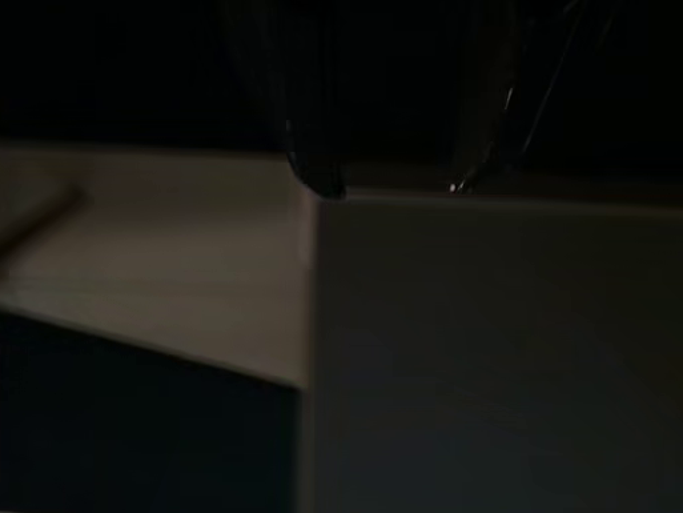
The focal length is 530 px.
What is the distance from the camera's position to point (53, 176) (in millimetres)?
874

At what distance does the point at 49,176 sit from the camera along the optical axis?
2.869 feet

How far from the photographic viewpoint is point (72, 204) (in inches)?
34.17

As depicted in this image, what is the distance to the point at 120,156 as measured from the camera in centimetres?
85.6

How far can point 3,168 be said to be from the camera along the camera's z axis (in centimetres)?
87.0

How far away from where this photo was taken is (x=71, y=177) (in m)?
0.874

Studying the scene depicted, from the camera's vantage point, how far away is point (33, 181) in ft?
2.892

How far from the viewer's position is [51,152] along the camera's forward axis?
33.65 inches
